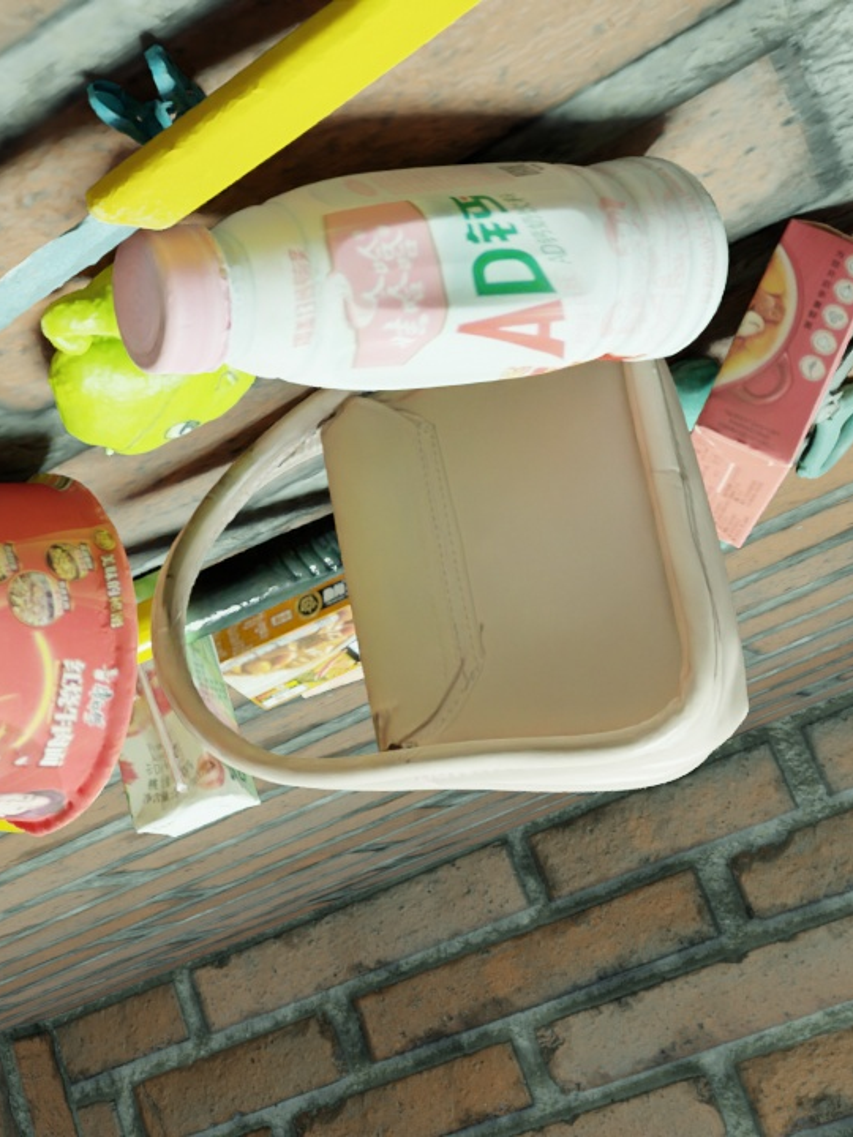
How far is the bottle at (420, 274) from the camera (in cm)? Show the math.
Endpoints: (115, 301), (729, 255)
Physical size ≈ 19.0 cm
Size in pixels = sqrt((729 - 115)^2 + (301 - 255)^2) = 616 px
Focal length ≈ 1450 px
Depth = focal length * physical size / size in pixels = 1450 * 19.0 / 616 = 44.7 cm
